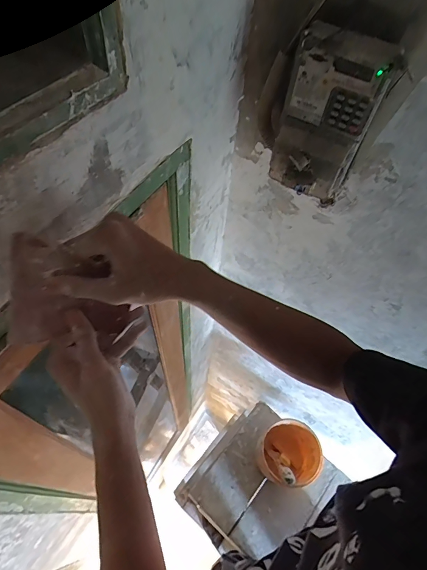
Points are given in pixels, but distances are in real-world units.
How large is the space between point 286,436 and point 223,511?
0.281 meters

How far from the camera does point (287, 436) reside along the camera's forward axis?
1.090 m

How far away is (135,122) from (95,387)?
0.848ft

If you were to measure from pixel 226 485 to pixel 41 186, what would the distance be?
101.3 centimetres

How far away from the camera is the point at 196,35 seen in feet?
1.167

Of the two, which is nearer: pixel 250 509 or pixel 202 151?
pixel 202 151

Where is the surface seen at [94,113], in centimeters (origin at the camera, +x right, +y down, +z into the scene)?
(-10.0, -14.4, 29.4)

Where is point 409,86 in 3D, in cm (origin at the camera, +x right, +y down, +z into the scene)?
(22.3, -22.7, 39.8)

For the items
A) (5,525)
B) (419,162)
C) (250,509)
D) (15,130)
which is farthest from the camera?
(250,509)

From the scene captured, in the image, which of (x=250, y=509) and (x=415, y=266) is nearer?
(x=415, y=266)

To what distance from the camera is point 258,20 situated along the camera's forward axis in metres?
0.439

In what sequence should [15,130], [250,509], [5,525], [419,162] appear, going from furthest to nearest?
[250,509], [5,525], [419,162], [15,130]

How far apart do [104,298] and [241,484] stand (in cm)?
94.2

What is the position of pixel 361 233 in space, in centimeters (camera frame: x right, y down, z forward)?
(25.6, -8.9, 60.1)

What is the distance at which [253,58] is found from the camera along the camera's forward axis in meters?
0.473

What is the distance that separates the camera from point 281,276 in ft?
2.617

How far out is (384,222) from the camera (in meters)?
0.564

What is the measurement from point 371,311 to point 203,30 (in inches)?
23.53

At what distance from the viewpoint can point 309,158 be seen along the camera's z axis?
1.567ft

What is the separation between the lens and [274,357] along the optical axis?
1.290ft

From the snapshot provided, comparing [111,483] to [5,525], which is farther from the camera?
[5,525]

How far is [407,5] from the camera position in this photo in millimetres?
357

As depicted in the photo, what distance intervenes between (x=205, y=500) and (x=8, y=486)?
665 mm
